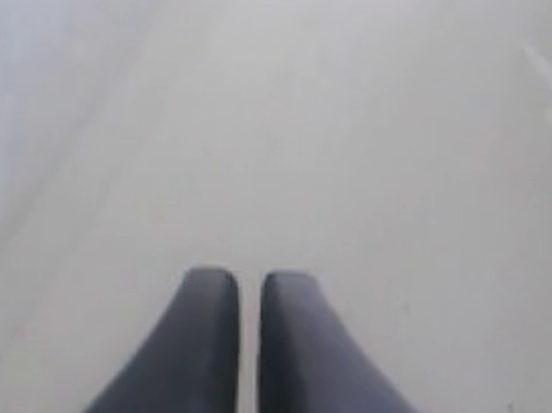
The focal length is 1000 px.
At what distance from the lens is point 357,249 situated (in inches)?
11.81

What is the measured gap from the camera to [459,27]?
348mm

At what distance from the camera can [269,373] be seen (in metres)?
0.099

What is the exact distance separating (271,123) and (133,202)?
0.052 meters

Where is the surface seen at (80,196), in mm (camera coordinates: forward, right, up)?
(296, -58, 3)

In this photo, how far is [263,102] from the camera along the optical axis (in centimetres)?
32.0

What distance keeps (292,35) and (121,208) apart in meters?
0.087

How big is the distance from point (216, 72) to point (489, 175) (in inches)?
3.68

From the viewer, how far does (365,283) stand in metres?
0.295

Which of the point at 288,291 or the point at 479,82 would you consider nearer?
the point at 288,291

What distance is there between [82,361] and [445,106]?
143 mm

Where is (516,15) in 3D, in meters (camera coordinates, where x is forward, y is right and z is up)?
(0.355, 0.086, 0.068)

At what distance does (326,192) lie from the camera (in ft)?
1.008

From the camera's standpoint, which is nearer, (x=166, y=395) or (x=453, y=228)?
(x=166, y=395)

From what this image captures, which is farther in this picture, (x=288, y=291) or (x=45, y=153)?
(x=45, y=153)

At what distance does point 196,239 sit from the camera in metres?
0.293

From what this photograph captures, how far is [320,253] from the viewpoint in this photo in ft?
0.975

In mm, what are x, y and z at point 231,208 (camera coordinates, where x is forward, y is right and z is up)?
(299, -13, -1)

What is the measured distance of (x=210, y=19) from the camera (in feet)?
1.091

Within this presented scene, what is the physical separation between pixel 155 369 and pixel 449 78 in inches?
10.28

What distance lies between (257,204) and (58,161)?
6.1cm
